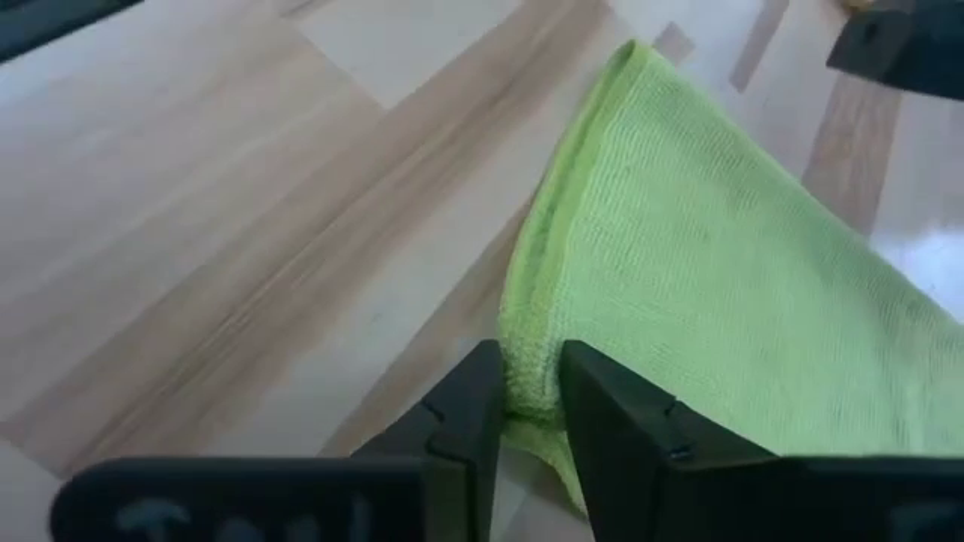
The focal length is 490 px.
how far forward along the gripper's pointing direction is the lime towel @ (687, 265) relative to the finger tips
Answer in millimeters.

55 millimeters

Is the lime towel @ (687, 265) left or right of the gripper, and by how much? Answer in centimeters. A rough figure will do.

6 centimeters to the right

